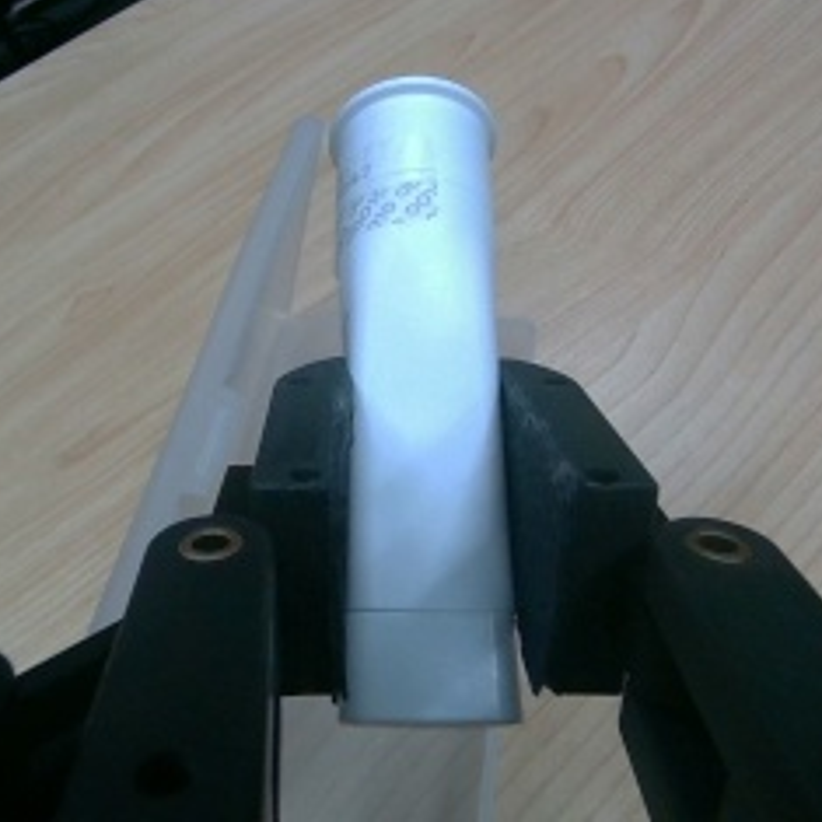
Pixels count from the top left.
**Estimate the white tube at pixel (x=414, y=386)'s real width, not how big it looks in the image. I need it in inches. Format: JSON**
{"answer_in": 0.7}

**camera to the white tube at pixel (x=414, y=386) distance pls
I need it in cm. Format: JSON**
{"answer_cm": 9.9}

